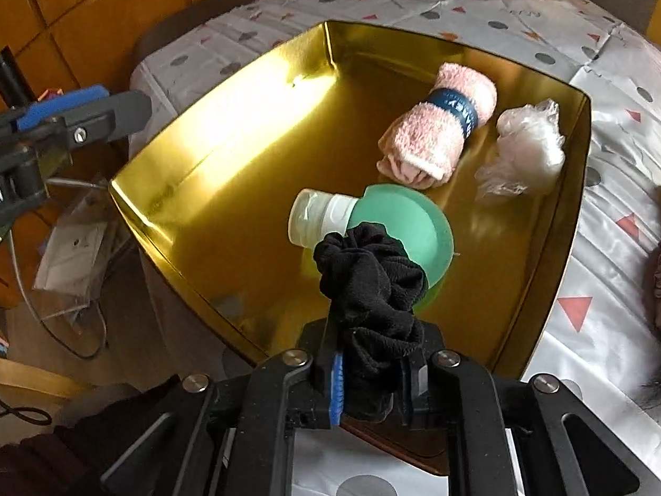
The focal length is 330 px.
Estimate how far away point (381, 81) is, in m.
0.304
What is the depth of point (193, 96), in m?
0.328
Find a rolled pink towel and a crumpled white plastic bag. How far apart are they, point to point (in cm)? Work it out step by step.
Rolled pink towel: pixel (435, 128), depth ~ 20.2 cm
Crumpled white plastic bag: pixel (525, 149), depth ~ 18.8 cm
Gap in the image plane ~ 5.9 cm
Depth gap = 20.2 - 18.8 = 1.4 cm
Distance = sqrt(gap in the image plane**2 + depth gap**2) = sqrt(5.9**2 + 1.4**2) = 6.1 cm
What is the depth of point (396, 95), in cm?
28.9
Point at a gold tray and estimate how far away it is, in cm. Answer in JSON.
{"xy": [244, 158], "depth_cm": 25.6}
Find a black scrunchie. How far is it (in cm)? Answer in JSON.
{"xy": [375, 280], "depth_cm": 9.2}
